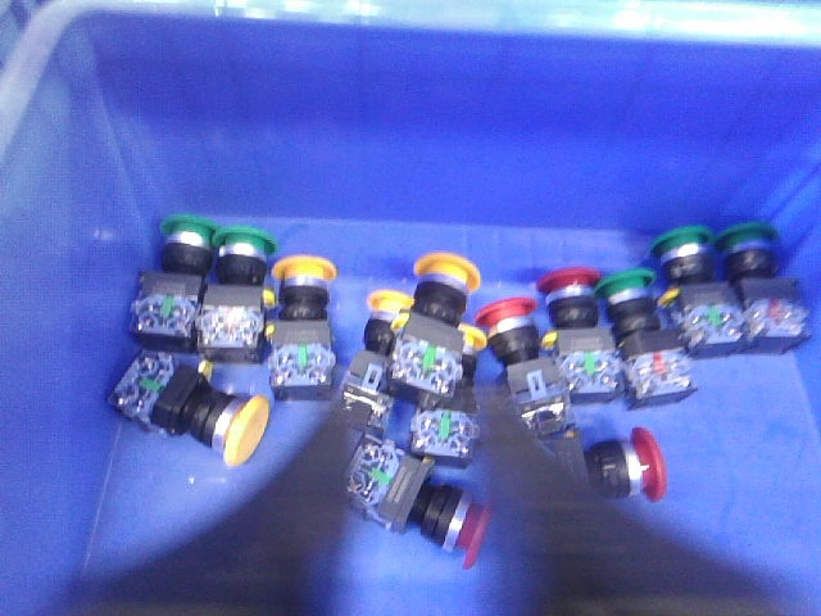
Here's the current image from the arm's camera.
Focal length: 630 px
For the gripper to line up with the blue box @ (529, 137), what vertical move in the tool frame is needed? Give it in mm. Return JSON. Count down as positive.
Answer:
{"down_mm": -23}
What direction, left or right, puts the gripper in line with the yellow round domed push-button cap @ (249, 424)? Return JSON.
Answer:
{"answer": "left"}
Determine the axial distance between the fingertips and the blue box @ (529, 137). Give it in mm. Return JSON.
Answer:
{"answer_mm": 261}
